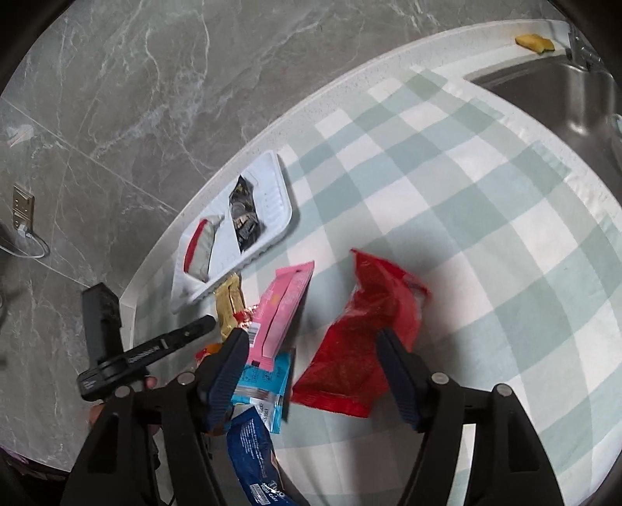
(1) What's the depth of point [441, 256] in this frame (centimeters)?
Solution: Point [441, 256] appears at a camera distance of 17.5 centimeters.
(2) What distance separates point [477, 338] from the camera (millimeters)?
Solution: The distance from the camera to point [477, 338] is 135 millimeters.
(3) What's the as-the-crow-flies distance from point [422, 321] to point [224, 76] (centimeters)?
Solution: The distance from point [422, 321] to point [224, 76] is 41.7 centimeters.
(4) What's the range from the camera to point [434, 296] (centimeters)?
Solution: Point [434, 296] sits 16.6 centimeters from the camera.
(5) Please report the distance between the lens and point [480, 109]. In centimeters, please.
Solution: In this image, the depth of point [480, 109] is roughly 19.8 centimeters.
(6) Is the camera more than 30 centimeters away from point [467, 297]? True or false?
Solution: False.
